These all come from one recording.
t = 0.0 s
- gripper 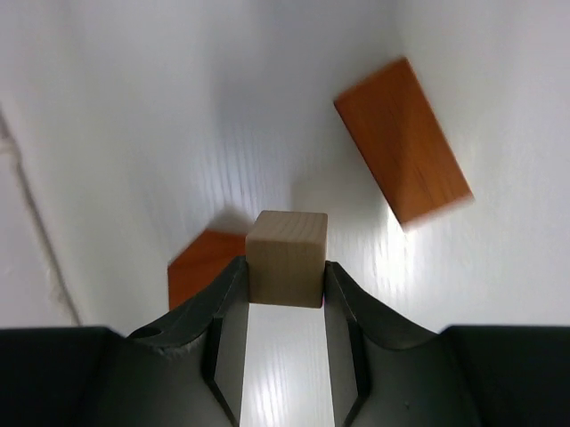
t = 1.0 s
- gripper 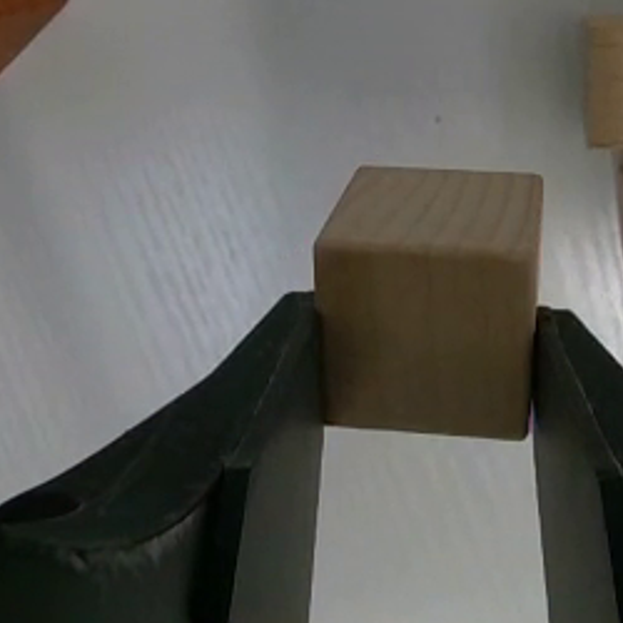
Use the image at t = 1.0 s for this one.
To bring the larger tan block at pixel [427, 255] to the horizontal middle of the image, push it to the left.
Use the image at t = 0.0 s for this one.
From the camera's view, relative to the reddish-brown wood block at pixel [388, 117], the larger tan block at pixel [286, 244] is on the left.
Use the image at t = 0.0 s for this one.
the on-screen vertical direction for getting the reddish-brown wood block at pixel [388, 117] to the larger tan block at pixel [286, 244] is down
